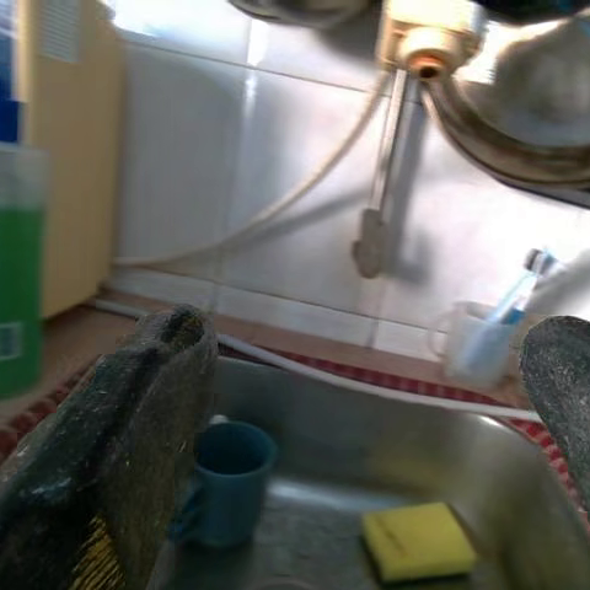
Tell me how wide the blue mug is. 5.9 cm
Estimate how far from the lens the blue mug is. 42.0 cm, roughly.
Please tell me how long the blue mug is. Around 11.5 cm long.
